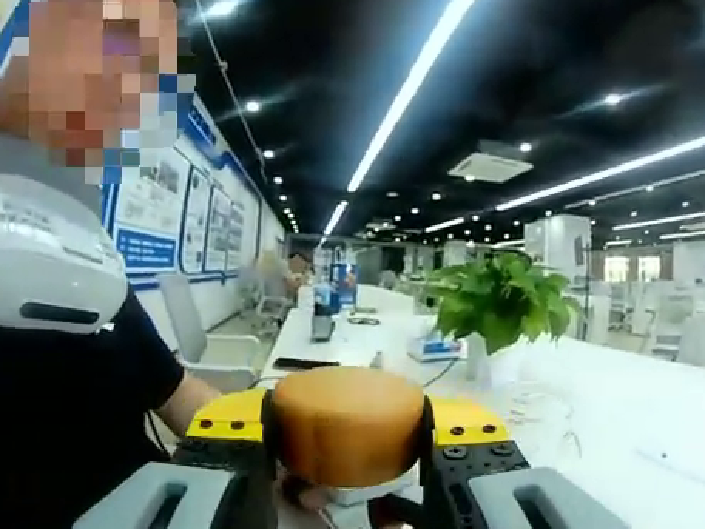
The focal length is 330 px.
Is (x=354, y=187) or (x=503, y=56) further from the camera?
(x=354, y=187)

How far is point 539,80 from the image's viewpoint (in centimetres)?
226.3

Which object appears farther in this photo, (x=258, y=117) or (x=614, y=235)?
(x=614, y=235)

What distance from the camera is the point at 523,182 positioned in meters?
4.369

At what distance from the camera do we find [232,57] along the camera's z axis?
2.473 m

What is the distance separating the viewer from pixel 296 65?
2599 millimetres

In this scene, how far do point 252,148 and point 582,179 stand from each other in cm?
480.5

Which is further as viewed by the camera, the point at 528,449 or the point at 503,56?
the point at 503,56

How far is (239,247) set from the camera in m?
5.091

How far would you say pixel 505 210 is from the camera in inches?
204.55

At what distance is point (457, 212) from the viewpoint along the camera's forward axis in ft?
17.462

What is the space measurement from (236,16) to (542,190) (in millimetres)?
4578

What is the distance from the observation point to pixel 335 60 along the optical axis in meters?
2.500

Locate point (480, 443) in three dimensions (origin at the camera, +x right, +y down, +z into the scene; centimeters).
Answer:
(3.4, 4.8, 7.2)

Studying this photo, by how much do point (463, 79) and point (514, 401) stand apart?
289.0cm

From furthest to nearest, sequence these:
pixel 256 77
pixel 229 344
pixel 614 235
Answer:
pixel 614 235, pixel 256 77, pixel 229 344

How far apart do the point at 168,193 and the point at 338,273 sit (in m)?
1.731

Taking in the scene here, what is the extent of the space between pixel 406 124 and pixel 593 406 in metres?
3.611

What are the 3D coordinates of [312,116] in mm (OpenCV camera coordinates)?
(-474, -1739, 3541)

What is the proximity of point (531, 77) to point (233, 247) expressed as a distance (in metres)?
4.455

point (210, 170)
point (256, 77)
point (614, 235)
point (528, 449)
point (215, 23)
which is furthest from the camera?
point (614, 235)

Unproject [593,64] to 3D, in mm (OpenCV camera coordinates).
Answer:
(2055, -1625, 1781)

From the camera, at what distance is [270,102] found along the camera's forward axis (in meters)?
3.283
